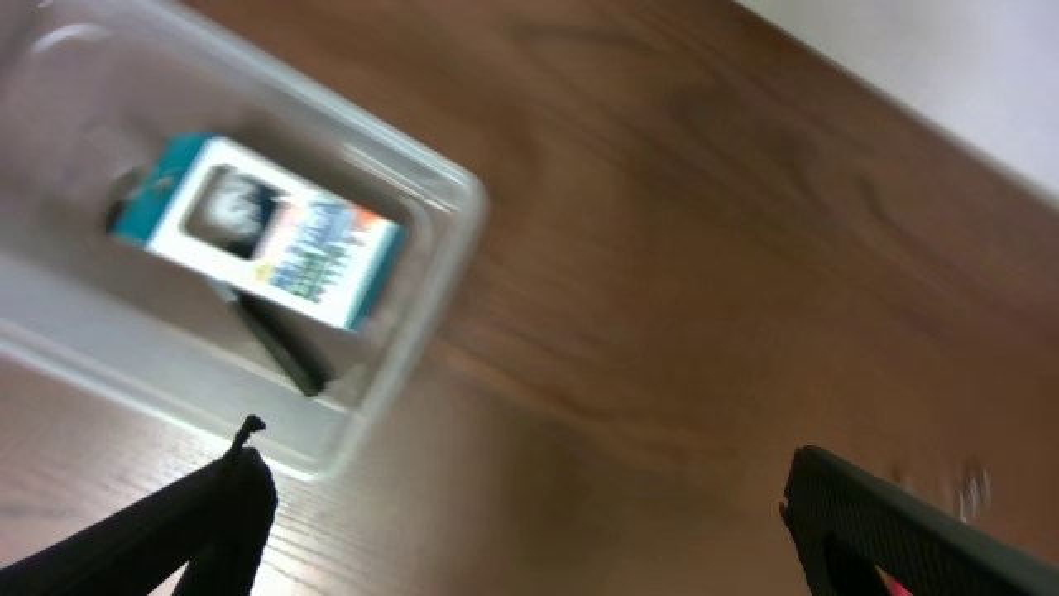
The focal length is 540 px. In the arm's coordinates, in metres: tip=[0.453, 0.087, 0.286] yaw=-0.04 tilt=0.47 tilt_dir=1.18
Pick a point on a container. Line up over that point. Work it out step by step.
Container: at (126, 75)
Where the gripper would land: (455, 348)
Gap right in the picture ≈ -0.215 m
Gap up in the picture ≈ 0.180 m
Picture right, in the arm's axes = (cos(yaw), sin(yaw)) = (cos(-0.04), sin(-0.04)) = (0.999, -0.040)
Picture up, in the arm's axes = (-sin(yaw), cos(yaw)) = (0.040, 0.999)
Move = gap right × picture right + gap up × picture up = -0.215 × (0.999, -0.040) + 0.180 × (0.040, 0.999) = (-0.208, 0.188) m
Goal = tip + move = (0.453, 0.087) + (-0.208, 0.188) = (0.245, 0.275) m
Length of the move = √((-0.208)² + 0.188²) = 0.280 m
Lined up to begin with (within 0.02 m)? 0.280 ≥ 0.02, so no
